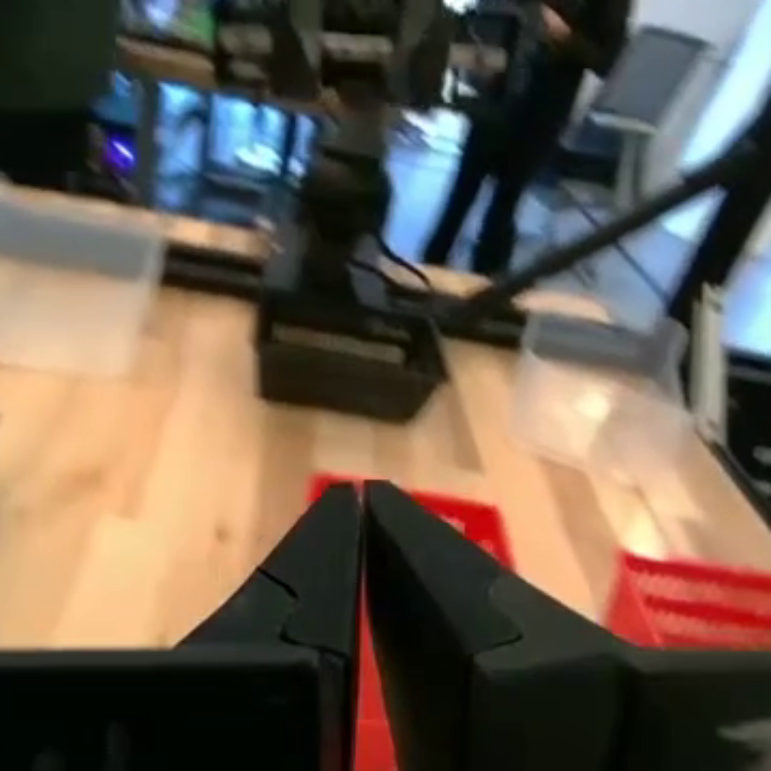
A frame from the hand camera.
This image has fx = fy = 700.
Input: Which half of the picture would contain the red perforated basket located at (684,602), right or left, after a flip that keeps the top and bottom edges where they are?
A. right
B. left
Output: B.
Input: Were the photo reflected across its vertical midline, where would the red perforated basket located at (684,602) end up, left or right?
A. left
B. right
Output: A.
